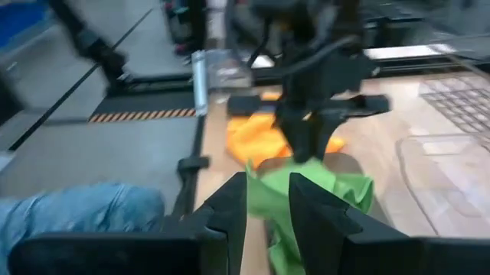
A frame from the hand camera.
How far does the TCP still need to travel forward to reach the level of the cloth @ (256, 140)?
For the fingertips to be even with the cloth @ (256, 140), the arm must advance 33.4 cm.
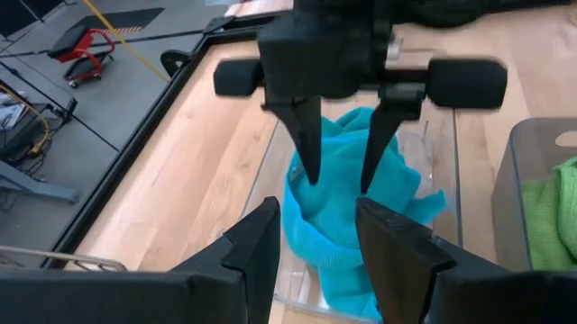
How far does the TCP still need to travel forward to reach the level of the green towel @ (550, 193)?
For the fingertips to be even with the green towel @ (550, 193), the arm must advance 10.1 cm.
